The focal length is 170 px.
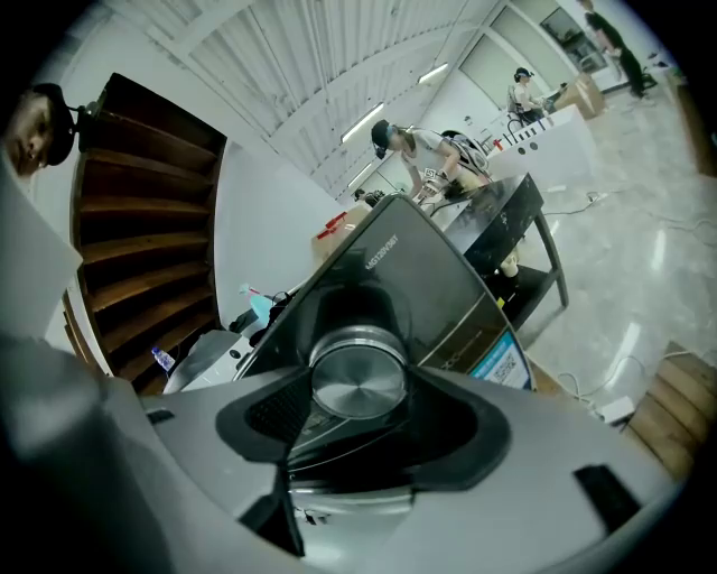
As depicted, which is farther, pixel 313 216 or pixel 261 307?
pixel 313 216

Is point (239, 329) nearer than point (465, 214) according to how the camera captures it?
No

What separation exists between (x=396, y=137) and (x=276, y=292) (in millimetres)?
1637

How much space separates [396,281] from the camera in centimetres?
10.3

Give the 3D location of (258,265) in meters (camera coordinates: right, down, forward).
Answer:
(-0.968, -0.166, 1.499)

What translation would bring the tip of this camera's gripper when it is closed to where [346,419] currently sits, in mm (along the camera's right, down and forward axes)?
(-2, 60, 9)

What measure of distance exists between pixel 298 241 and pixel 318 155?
282.7 centimetres

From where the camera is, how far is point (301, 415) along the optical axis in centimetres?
7.6

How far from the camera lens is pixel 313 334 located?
108 millimetres

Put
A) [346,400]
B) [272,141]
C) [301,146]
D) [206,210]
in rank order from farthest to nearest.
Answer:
[301,146] > [272,141] > [206,210] > [346,400]

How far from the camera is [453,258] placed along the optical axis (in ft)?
0.334

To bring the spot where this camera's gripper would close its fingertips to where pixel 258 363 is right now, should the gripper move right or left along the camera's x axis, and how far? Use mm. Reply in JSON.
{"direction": "left", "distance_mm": 76}

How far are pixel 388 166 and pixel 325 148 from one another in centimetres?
384.0

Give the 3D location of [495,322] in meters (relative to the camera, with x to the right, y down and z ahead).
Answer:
(0.108, 0.031, 0.109)

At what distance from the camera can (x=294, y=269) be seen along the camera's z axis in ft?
5.111

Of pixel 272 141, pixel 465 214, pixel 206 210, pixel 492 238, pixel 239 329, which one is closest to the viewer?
pixel 492 238

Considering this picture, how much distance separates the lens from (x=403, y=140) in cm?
88.7

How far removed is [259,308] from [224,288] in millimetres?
1442

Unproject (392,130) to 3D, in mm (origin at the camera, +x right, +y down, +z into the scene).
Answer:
(223, -972, 856)

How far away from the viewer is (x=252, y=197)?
4.446ft

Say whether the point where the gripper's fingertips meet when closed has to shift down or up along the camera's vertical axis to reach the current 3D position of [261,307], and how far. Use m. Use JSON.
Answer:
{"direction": "down", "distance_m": 0.034}

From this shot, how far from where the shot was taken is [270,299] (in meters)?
0.560

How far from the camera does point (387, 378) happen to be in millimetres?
89

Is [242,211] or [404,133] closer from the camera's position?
[404,133]

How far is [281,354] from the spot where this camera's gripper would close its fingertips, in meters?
0.051

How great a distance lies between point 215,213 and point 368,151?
546.4 cm

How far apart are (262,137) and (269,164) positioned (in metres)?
0.493
